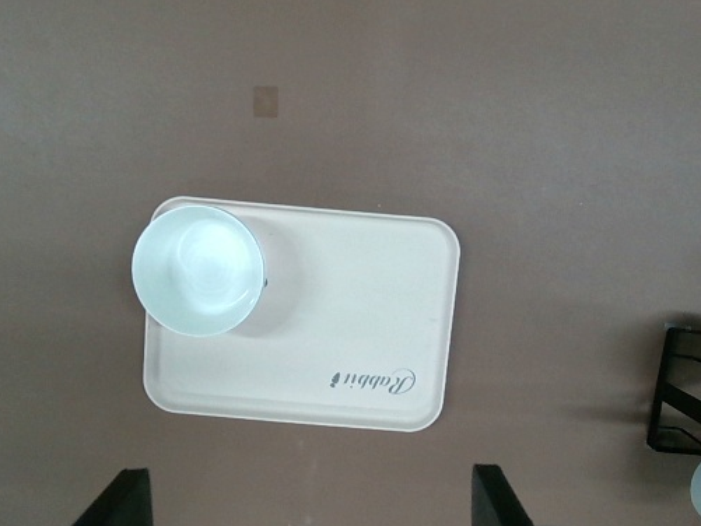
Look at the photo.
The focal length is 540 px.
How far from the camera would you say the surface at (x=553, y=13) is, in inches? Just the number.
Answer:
20.6
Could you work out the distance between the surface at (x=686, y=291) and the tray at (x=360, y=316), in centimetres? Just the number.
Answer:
33.5
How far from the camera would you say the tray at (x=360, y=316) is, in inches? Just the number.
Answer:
21.7
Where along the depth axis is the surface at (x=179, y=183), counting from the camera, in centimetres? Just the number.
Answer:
53.8
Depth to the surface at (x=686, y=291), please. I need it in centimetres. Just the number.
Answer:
55.2
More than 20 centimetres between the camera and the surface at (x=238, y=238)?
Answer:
Yes.
